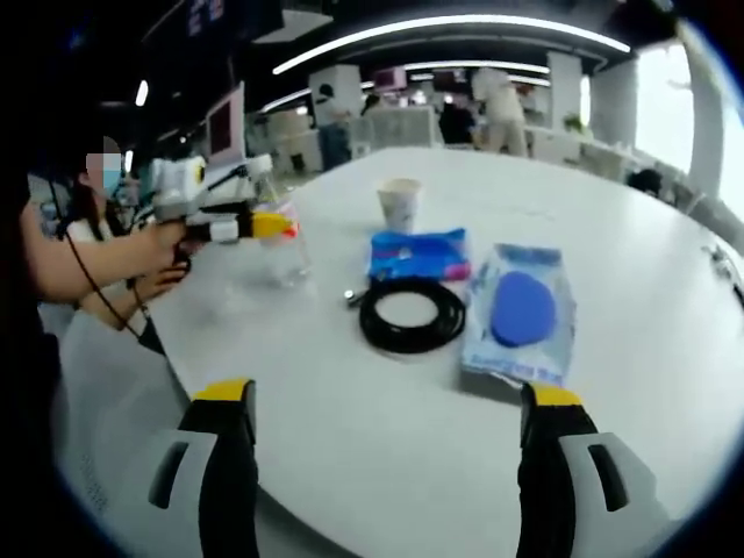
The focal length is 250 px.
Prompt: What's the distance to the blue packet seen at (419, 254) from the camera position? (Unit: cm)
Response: 32.6 centimeters

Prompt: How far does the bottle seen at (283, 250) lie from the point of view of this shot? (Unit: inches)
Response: 11.9 inches

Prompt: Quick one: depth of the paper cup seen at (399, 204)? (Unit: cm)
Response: 35.4 centimeters

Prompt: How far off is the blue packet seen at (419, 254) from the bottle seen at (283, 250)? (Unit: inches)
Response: 7.1 inches

